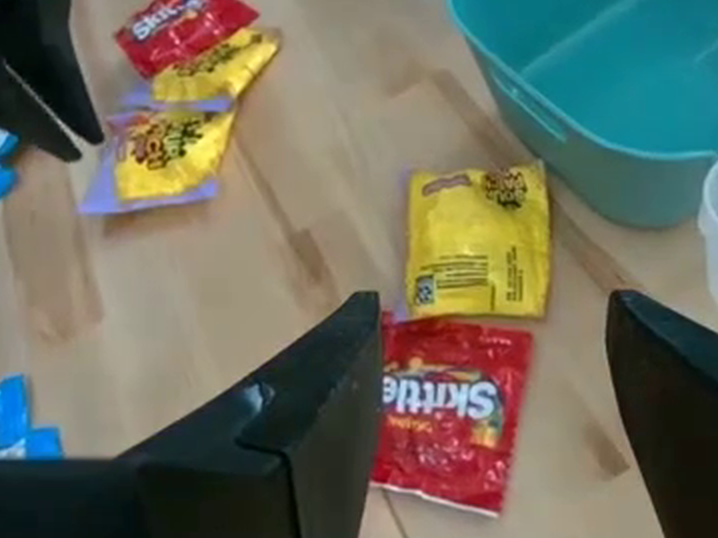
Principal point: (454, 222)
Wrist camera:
Query: quick one: x, y, z of the yellow candy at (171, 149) from the camera in mm? axes x right, y down, z forward.
Result: (-151, -37, 353)
